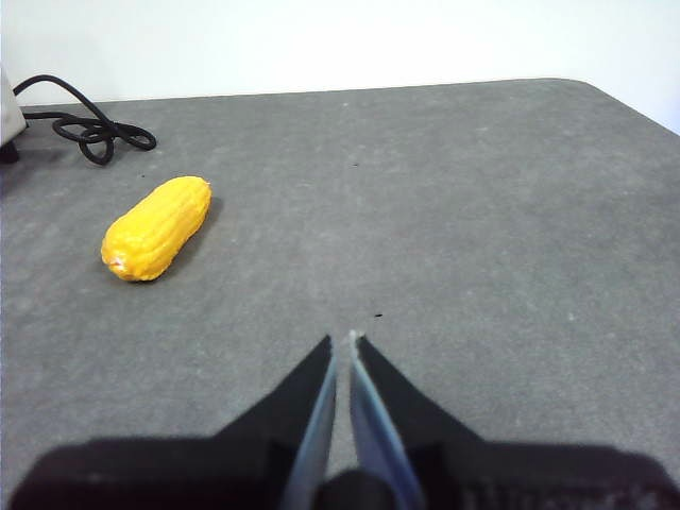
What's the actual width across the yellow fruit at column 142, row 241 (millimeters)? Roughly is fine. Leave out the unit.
45
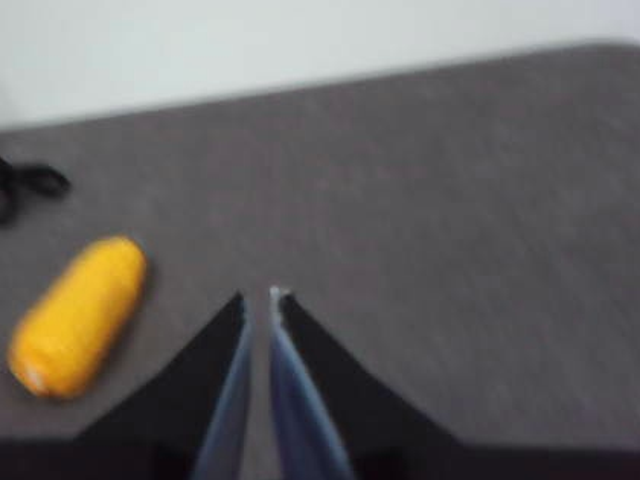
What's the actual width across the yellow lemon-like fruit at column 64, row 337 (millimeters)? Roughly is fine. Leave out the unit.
51
